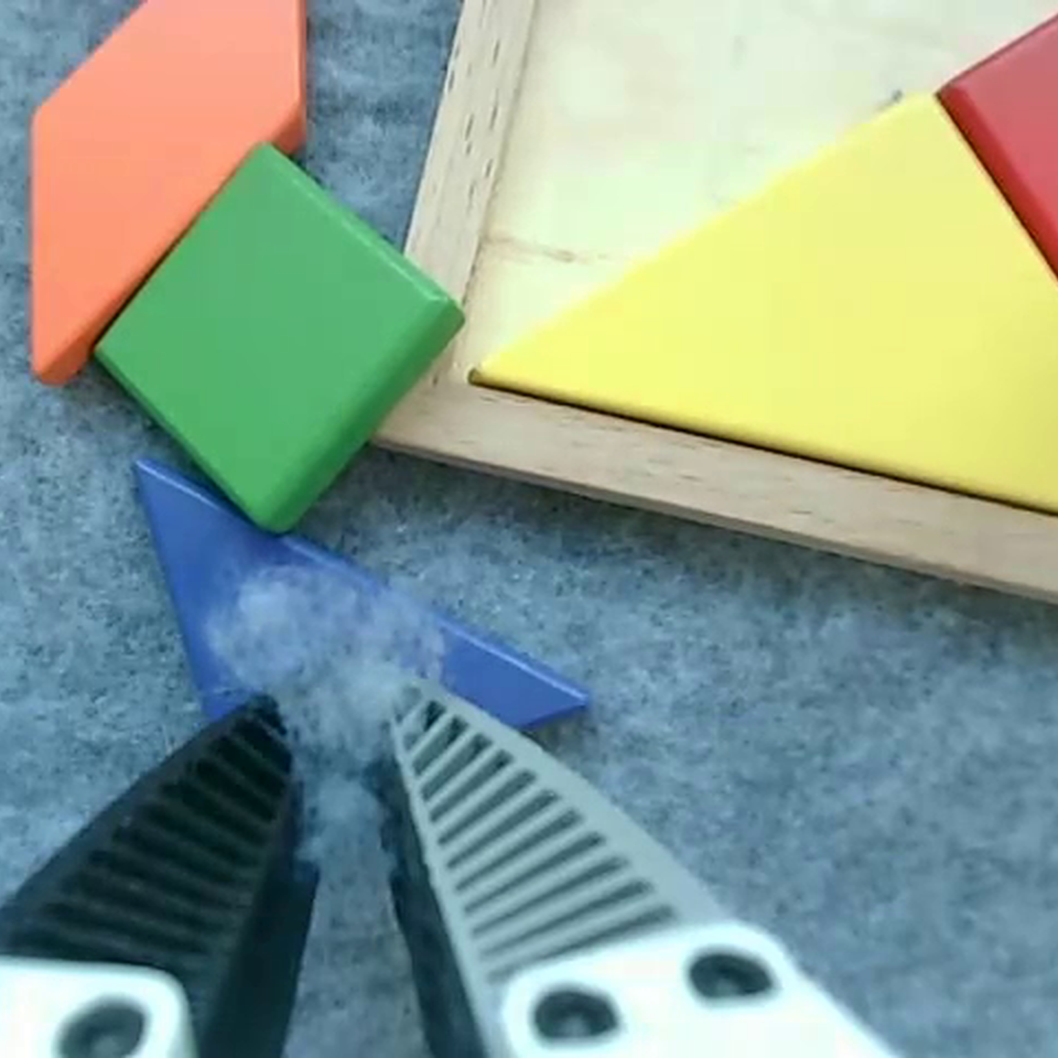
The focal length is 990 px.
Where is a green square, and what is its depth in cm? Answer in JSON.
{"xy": [283, 329], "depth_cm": 11.9}
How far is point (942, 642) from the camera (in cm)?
12.8
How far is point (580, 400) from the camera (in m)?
0.124
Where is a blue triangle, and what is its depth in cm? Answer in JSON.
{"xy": [203, 538], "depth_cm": 12.4}
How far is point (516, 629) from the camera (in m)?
0.130
